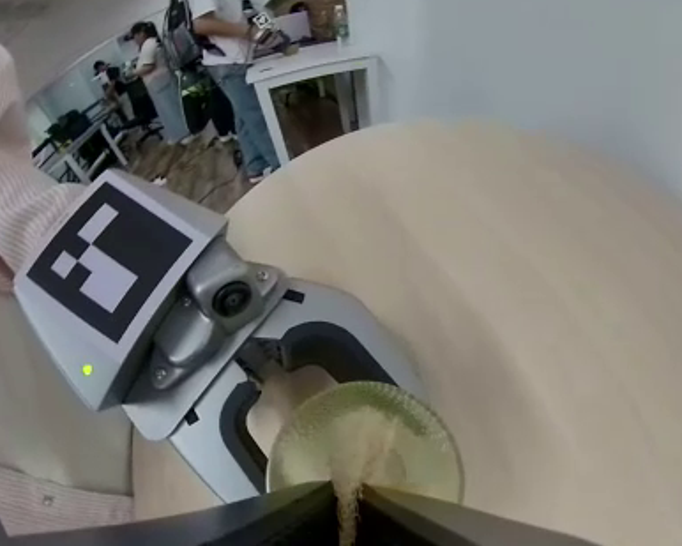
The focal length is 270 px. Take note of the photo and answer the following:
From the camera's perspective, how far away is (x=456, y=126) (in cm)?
47.5

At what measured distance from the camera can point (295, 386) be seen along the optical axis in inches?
8.24

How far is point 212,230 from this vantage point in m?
0.119

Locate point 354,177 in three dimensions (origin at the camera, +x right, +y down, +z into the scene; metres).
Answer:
(0.018, -0.136, 0.384)

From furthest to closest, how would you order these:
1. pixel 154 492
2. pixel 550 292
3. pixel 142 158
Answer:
pixel 142 158 → pixel 550 292 → pixel 154 492

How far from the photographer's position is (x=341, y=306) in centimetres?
14.8

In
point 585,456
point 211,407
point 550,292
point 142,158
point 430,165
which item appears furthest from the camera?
point 142,158

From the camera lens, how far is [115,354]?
0.084m

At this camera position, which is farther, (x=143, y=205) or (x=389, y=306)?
(x=389, y=306)

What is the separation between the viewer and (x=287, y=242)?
31.4cm

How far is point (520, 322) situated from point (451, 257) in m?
0.095

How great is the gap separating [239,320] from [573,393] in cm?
25.7

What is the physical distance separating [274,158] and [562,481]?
1.903 meters

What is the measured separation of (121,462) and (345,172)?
453 mm

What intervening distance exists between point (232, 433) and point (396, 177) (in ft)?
1.187

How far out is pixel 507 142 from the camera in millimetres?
428

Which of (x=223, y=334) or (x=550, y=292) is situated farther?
(x=550, y=292)

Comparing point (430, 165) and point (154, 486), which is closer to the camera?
point (154, 486)

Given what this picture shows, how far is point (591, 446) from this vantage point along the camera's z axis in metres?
0.131

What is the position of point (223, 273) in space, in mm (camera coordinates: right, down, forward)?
(-50, -1, 110)

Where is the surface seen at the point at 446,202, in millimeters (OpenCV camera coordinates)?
(129, -92, 326)

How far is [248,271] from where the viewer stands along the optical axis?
0.379 feet

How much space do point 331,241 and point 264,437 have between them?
21.3cm
